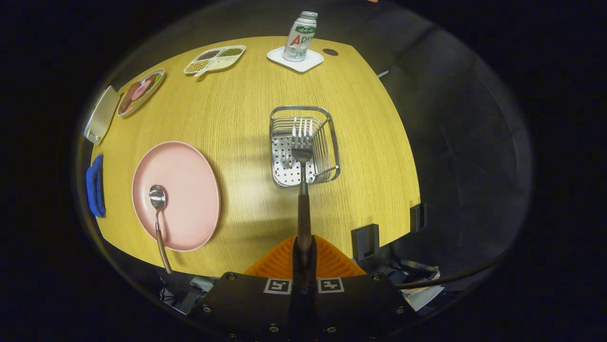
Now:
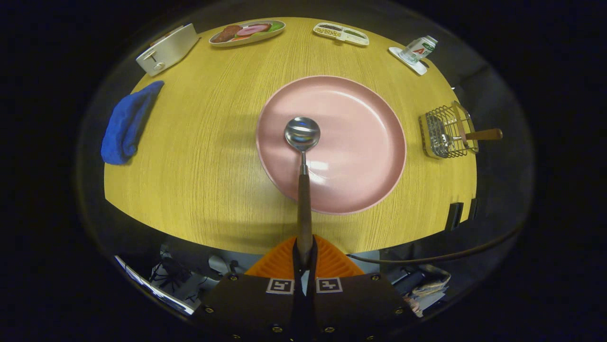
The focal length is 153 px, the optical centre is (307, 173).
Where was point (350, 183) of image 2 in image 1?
[184, 226]
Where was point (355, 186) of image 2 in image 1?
[188, 228]
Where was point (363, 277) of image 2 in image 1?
on the gripper
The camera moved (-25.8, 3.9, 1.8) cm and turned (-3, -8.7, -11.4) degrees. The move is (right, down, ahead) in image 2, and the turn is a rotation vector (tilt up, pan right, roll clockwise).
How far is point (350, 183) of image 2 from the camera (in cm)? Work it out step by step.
Match in image 1: (184, 226)
Lens distortion: too large to triangulate
Depth by eye ≈ 20.3 cm
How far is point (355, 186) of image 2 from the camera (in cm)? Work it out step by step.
Match in image 1: (188, 228)
Lens distortion: too large to triangulate
Depth by eye ≈ 20.3 cm
